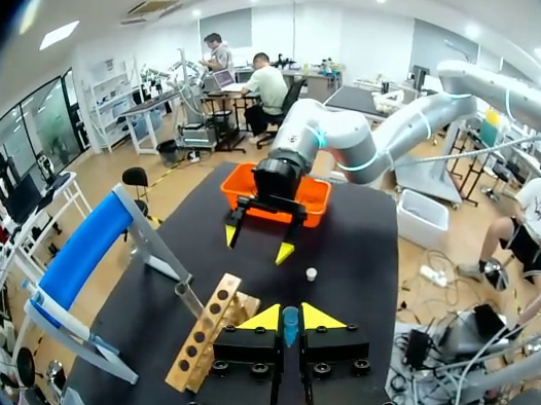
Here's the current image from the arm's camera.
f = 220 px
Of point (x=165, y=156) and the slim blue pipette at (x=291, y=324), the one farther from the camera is point (x=165, y=156).
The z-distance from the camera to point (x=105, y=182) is 248 cm.
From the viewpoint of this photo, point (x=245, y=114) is 262 cm away.
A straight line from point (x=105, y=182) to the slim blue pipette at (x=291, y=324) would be 340 cm long.
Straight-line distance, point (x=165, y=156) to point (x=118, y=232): 245 cm.
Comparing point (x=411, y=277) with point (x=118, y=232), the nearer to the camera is point (x=118, y=232).
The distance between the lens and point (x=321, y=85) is 335 cm.
